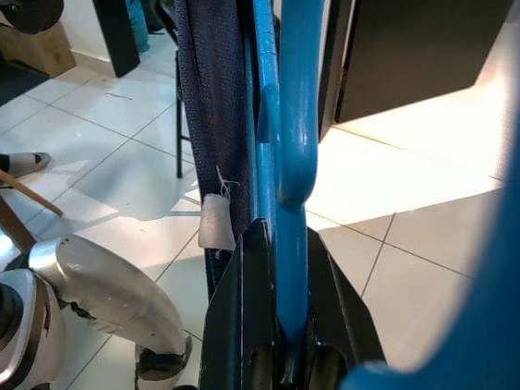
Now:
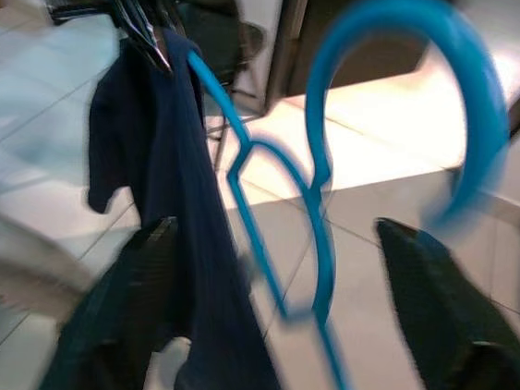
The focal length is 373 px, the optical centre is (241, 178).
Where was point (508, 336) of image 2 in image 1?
on the gripper
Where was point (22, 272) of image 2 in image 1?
[113, 294]
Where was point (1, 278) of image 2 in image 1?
[96, 300]
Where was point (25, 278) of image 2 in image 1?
[115, 300]
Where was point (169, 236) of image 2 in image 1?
on the gripper
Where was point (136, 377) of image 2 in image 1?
on the gripper
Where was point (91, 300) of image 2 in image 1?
on the gripper
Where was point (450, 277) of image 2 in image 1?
on the gripper
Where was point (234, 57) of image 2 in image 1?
hidden
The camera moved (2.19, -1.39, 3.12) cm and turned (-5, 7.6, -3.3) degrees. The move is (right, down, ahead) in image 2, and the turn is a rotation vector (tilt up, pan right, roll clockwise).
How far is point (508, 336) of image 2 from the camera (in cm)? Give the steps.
In image 1: it moves with the camera, so can't triangulate
Depth ≈ 6.6 cm
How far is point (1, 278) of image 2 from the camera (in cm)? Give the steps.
In image 1: (96, 300)
Lens distortion: small
Without the rotation = (96, 300) rotated by (5, -7.6, 3.3) degrees = (34, 261)
Shift in x = 34 - 1 = 33 px
Pixels from centre = 34 - 241 = -207 px
Depth = (focal length × move right - pixels from centre × move ahead) / shift = (373 × 2.19 - (-207) × 3.12) / 33 = (816.87 - (-645.84)) / 33 = 1462.71 / 33 = 44.3 cm
